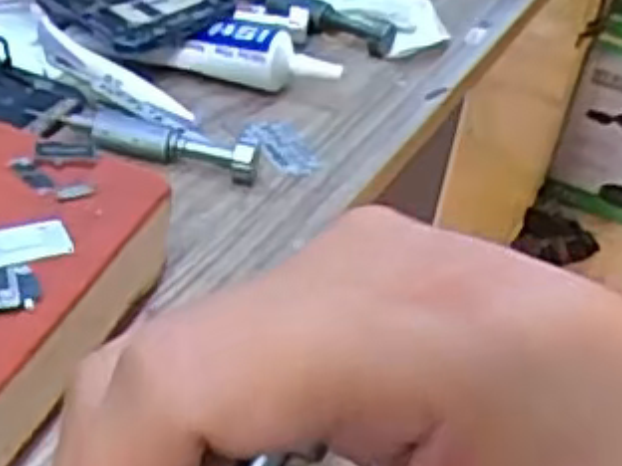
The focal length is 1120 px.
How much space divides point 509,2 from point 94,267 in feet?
1.24

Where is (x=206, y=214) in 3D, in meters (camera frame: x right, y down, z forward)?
(-0.043, -0.008, 0.461)

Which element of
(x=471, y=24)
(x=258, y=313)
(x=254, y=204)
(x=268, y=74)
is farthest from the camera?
(x=471, y=24)

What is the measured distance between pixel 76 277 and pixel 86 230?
0.99 inches

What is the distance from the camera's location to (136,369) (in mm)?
174

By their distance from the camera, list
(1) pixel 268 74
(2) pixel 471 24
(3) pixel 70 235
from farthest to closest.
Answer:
1. (2) pixel 471 24
2. (1) pixel 268 74
3. (3) pixel 70 235

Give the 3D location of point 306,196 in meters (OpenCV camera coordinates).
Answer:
(-0.002, -0.015, 0.475)

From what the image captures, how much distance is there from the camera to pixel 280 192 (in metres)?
0.47

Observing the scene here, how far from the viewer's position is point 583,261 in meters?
1.70

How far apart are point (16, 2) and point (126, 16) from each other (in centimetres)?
6.6

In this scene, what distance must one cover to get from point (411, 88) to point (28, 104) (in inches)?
7.45

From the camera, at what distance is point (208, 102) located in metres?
0.53

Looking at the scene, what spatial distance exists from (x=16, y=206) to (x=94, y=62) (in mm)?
163

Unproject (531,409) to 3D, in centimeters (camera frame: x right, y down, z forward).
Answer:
(3.6, 2.9, 18.5)

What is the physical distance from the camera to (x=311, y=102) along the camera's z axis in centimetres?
53.9

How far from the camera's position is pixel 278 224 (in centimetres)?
45.5

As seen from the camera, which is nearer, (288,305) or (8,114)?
(288,305)

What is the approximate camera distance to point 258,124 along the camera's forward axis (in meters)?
0.51

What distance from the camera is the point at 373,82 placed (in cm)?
56.6

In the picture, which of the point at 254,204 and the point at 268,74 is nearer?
the point at 254,204

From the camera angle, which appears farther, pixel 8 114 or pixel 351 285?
pixel 8 114

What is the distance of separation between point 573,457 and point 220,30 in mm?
386

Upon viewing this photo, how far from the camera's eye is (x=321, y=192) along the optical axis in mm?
481
